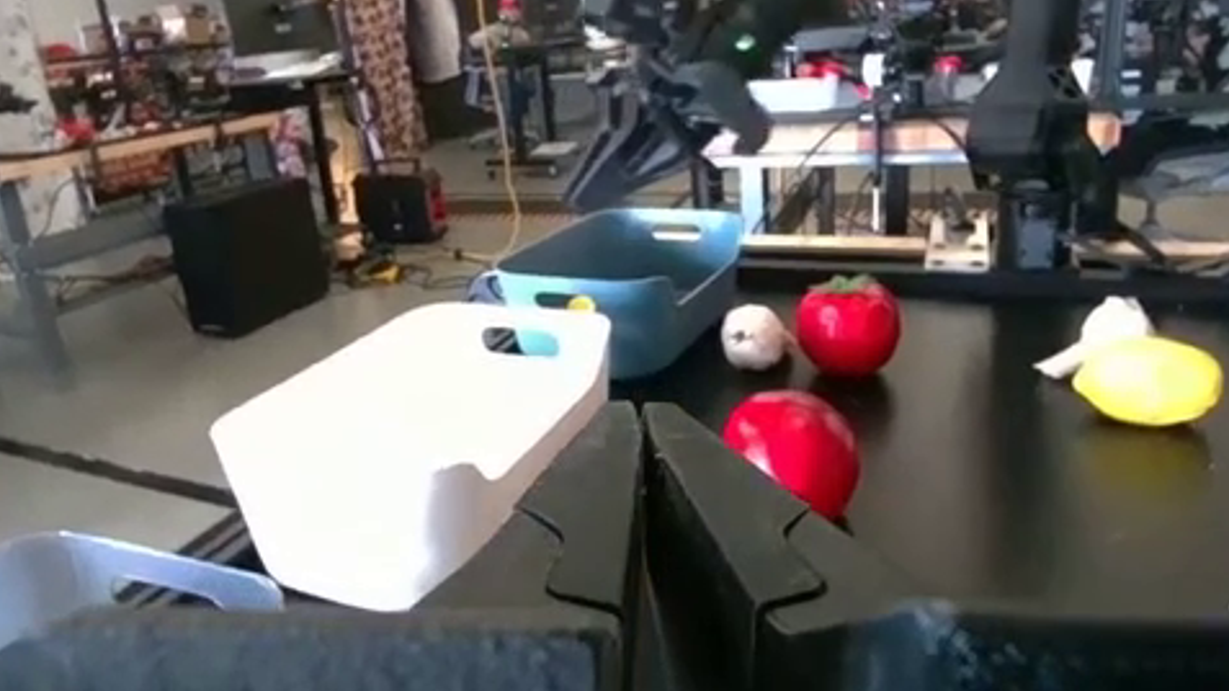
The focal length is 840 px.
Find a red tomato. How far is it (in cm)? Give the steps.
Position in the image: (789, 437)
Edges: (746, 401), (856, 482)
Span in pixels = √((856 - 746)² + (482 - 401)²) = 137 px
Physical span ≈ 6.3 cm
Distance from the camera = focal length × physical span / span in pixels = 840 × 6.3 / 137 = 38.6 cm
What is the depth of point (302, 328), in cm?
342.6
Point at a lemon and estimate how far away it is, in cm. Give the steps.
Position in the image: (1150, 380)
Edges: (1142, 423), (1153, 336)
Span in pixels = √((1153 - 1142)² + (423 - 336)²) = 88 px
Physical span ≈ 4.9 cm
Distance from the camera = focal length × physical span / span in pixels = 840 × 4.9 / 88 = 46.8 cm
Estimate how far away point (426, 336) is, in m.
0.528
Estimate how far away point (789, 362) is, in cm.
59.0
